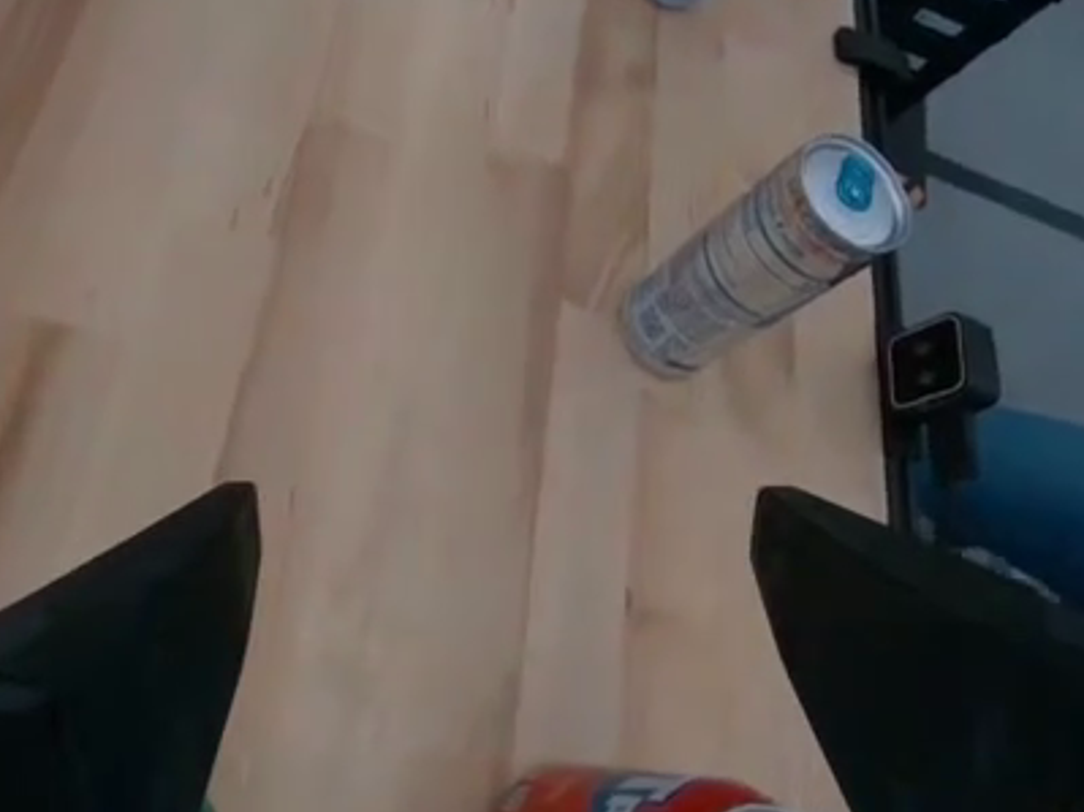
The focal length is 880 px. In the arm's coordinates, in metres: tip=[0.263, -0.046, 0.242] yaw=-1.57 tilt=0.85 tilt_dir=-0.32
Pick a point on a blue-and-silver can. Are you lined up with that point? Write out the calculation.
Blue-and-silver can: pixel (816, 221)
Going straight down, the gripper lands at: (249, 714)
Gap right in the image ~ 0.171 m
Gap up in the image ~ 0.163 m
Image right, in the arm's axes = (cos(yaw), sin(yaw)) = (cos(-1.57), sin(-1.57)) = (0.001, -1.000)
Image up, in the arm's axes = (-sin(yaw), cos(yaw)) = (1.000, 0.001)
Move = gap right * image right + gap up * image up = 0.171 * (0.001, -1.000) + 0.163 * (1.000, 0.001) = (0.163, -0.171) m
Target = tip + move = (0.263, -0.046) + (0.163, -0.171) = (0.426, -0.217) m
Length of the move = sqrt(0.163**2 + (-0.171)**2) = 0.236 m
Lined up (within 0.02 m)? 0.236 >= 0.02, so no
